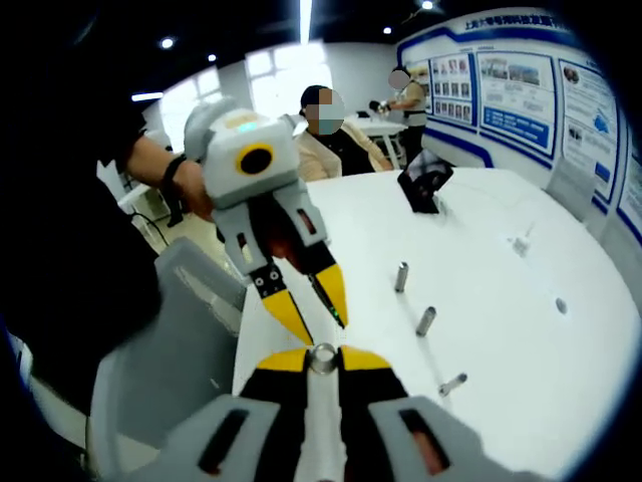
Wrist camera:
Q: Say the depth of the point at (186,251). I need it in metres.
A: 0.285 metres
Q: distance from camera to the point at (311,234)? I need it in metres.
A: 0.167 metres
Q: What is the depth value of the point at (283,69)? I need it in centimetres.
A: 294.2 centimetres
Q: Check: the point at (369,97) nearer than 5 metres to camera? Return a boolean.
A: true
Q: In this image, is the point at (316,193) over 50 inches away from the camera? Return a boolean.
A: false
